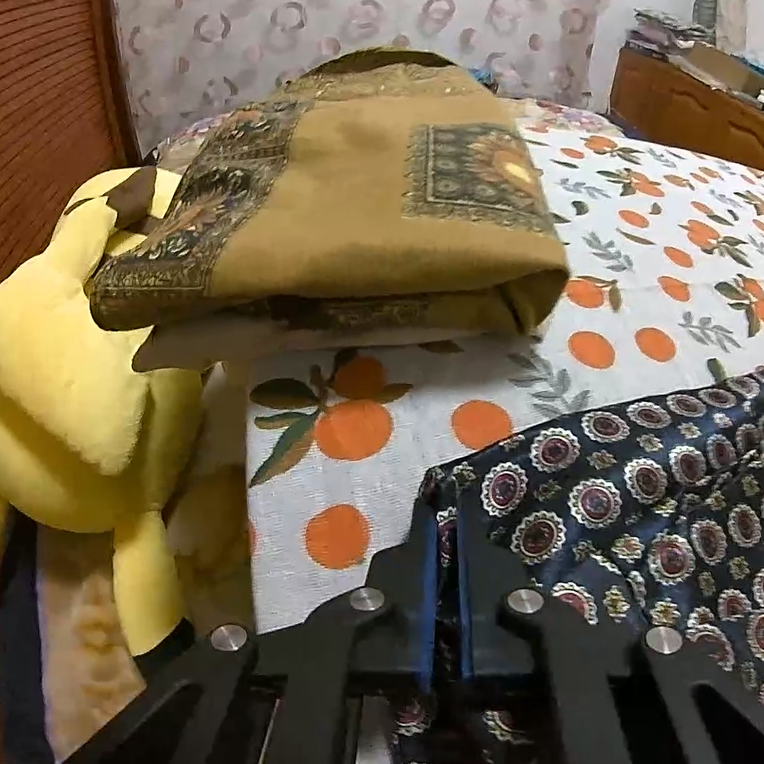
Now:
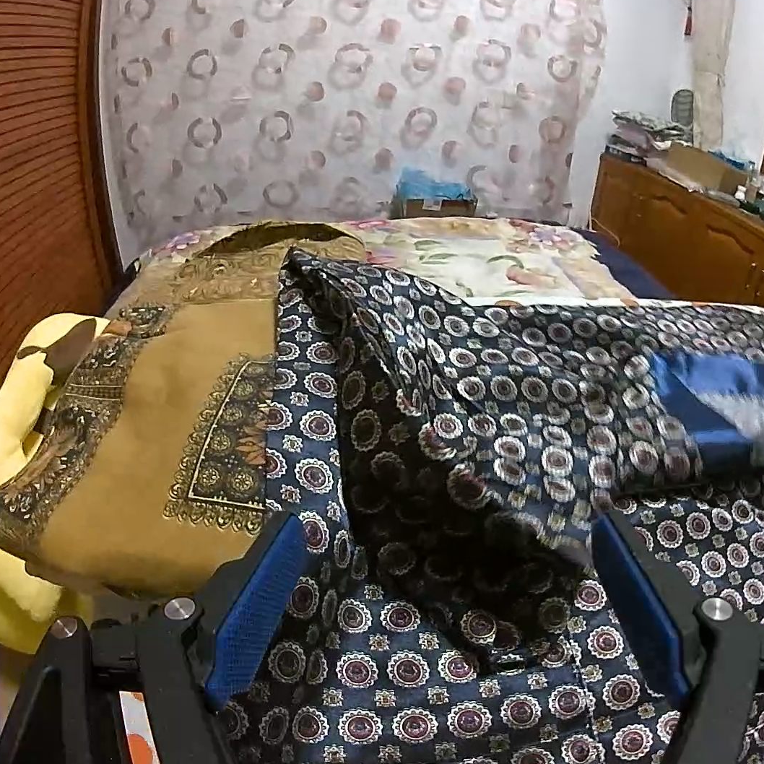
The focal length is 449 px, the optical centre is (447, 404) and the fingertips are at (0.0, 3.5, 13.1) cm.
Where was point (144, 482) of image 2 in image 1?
[357, 199]
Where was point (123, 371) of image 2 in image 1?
[283, 132]
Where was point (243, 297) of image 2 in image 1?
[380, 96]
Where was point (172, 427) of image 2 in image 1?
[373, 161]
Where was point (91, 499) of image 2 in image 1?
[284, 220]
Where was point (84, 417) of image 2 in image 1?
[241, 170]
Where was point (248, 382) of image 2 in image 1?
[445, 131]
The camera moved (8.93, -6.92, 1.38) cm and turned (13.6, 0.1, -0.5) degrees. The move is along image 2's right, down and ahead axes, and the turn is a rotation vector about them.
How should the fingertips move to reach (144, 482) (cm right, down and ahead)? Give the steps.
Same point in image 1: (357, 199)
Lens distortion: too large to triangulate
Depth by eye ≈ 14.6 cm
Right of the camera ≈ -12.0 cm
Down from the camera ≈ 3.1 cm
From the fingertips = (right, down, depth) - fingertips = (-12.0, 3.1, 14.6) - (0.0, 3.5, 13.1) = (-12.0, -0.4, 1.5) cm
Is that point where the fingertips would close? no
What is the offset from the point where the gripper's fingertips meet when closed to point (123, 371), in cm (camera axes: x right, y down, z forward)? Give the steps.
Same point in image 1: (283, 132)
Lens distortion: too large to triangulate
Depth by eye ≈ 18.8 cm
Right of the camera ≈ -16.9 cm
Down from the camera ≈ -1.7 cm
From the fingertips = (right, down, depth) - fingertips = (-16.9, -1.7, 18.8) - (0.0, 3.5, 13.1) = (-16.9, -5.2, 5.7) cm
Is that point where the fingertips would close? no
